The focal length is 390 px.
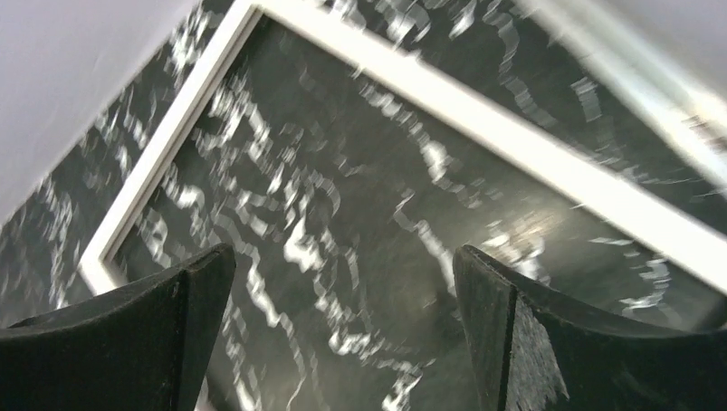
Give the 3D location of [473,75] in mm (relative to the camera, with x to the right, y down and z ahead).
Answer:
(76, -90, 271)

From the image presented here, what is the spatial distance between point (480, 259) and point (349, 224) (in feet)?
0.586

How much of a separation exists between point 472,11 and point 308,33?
0.137m

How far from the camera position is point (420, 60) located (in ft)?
0.949

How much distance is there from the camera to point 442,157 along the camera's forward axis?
0.273 metres

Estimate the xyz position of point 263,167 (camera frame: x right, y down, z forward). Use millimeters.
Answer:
(-86, -32, 338)

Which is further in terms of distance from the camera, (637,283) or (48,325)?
(637,283)

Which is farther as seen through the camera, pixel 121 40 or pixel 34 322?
pixel 121 40

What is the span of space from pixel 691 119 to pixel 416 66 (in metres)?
0.170

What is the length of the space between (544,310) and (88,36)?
475 millimetres

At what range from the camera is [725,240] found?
0.203 metres

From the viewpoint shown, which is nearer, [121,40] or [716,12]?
[716,12]

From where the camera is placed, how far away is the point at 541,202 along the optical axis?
0.242 m

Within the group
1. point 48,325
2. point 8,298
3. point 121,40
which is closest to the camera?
point 48,325

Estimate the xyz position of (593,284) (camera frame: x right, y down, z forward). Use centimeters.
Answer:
(13.3, 4.6, 22.5)

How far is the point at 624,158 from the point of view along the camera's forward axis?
0.227 metres

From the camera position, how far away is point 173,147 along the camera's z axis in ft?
1.272

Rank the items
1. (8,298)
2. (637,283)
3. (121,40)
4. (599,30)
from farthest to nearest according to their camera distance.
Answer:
(8,298)
(121,40)
(599,30)
(637,283)

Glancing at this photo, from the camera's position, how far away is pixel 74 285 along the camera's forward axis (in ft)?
1.407

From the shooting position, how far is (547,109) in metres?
0.248

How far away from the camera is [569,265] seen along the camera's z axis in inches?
9.13

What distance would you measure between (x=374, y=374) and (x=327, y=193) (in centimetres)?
13.7

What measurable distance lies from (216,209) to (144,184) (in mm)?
100
